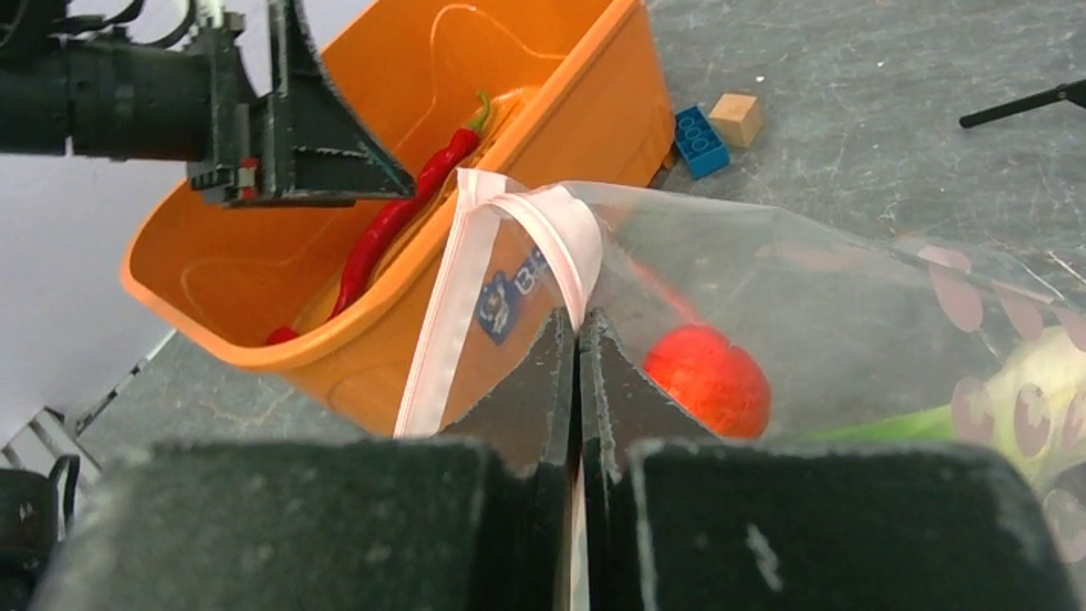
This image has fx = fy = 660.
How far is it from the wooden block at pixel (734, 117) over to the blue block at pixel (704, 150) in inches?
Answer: about 1.4 in
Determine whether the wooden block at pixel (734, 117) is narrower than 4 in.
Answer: yes
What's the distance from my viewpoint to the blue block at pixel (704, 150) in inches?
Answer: about 20.3 in
